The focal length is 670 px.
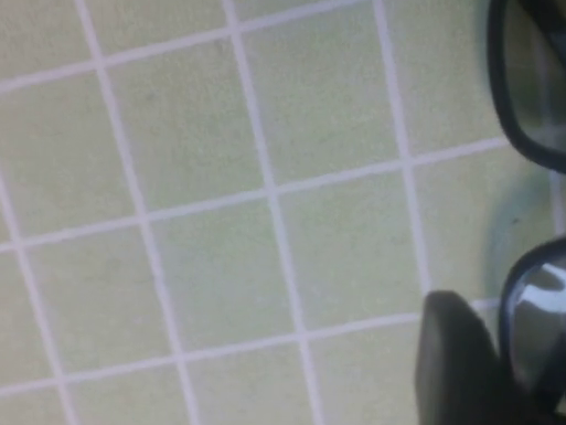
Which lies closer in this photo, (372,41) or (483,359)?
(483,359)

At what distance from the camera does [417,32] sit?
18.3cm

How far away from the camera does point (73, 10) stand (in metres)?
0.185

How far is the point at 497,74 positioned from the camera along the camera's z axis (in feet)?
0.605

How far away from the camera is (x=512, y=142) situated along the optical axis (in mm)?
189

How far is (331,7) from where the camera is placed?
182mm

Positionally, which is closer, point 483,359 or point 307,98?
point 483,359

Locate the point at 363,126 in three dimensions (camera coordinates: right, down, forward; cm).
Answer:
(2.3, -2.4, 18.9)

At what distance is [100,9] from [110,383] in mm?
115

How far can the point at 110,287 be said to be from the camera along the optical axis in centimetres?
20.6

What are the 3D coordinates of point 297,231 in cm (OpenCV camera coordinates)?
(0.4, 0.6, 19.8)

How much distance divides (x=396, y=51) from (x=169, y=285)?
0.314 ft

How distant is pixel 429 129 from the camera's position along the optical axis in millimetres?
189

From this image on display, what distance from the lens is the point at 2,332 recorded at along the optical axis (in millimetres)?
211

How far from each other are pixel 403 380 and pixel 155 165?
10.1 cm

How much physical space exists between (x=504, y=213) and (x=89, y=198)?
0.121m
